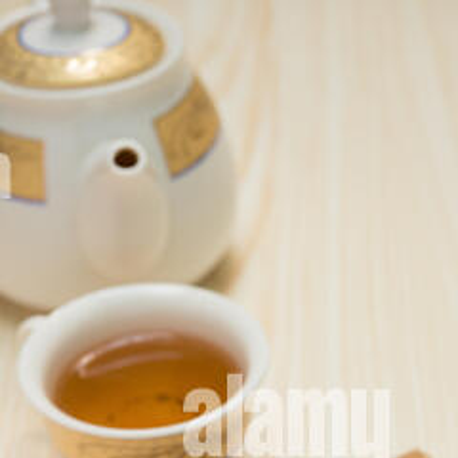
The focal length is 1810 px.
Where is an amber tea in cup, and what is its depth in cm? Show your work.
Position in the image: (142, 378)
Endpoints: (54, 395), (235, 361)
Apparent size = sqrt((235 - 54)**2 + (395 - 361)**2) = 184 px
Real size ~ 6.1 cm
Depth = focal length * real size / apparent size = 1810 * 6.1 / 184 = 60.0 cm
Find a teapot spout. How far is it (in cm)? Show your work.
Position in the image: (123, 212)
Endpoints: (117, 142), (126, 281)
Apparent size = sqrt((126 - 117)**2 + (281 - 142)**2) = 139 px
Real size ~ 4.9 cm
Depth = focal length * real size / apparent size = 1810 * 4.9 / 139 = 63.8 cm
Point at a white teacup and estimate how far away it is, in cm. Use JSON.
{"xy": [138, 447], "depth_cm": 56.4}
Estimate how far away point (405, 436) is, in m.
0.631
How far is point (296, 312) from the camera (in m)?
0.700
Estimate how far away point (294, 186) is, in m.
0.784
